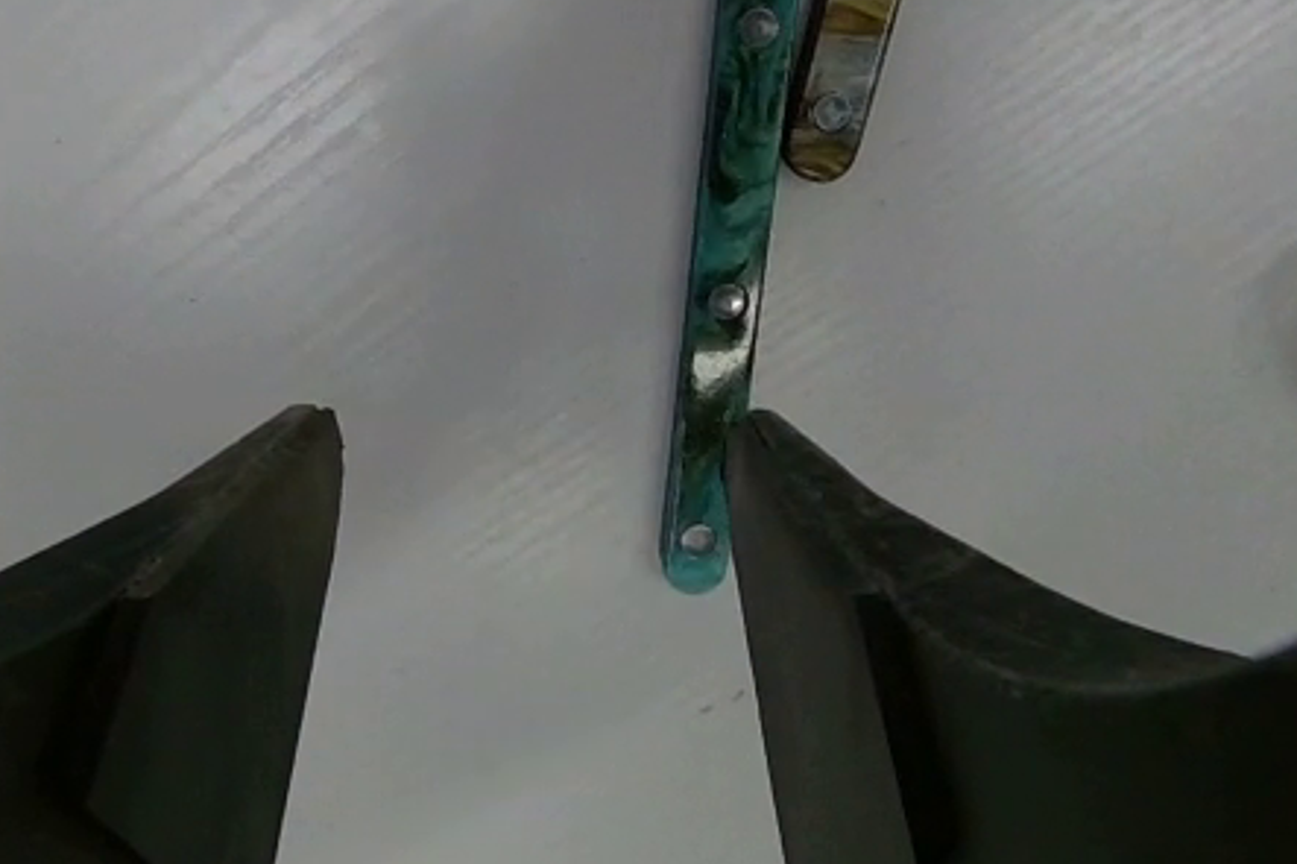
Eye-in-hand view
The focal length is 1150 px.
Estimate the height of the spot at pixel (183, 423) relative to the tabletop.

Its height is 0 millimeters.

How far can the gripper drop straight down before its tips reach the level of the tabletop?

The drop is 53 millimeters.

